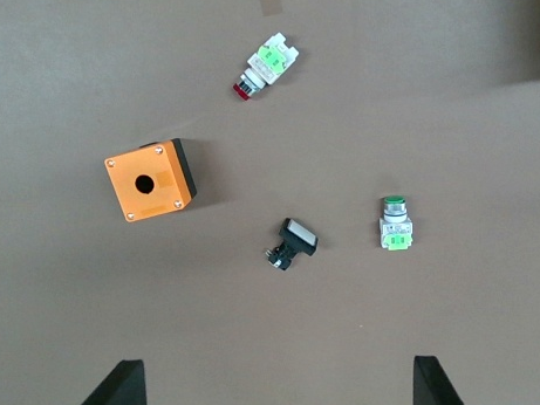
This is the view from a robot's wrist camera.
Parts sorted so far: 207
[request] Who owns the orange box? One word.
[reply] Unknown
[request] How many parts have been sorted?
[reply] 207 parts
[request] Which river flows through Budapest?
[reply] The Danube
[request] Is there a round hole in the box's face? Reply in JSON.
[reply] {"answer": "yes"}
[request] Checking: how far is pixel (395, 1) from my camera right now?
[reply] 509 millimeters
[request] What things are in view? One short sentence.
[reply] An orange and black box, two white push-button parts with red and green ends, a small black switch-like part, and two dark gripper tips on a grey-brown surface.
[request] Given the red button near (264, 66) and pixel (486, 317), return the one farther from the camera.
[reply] pixel (486, 317)
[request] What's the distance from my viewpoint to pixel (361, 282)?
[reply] 606 millimeters
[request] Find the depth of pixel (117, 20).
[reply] 545 millimeters
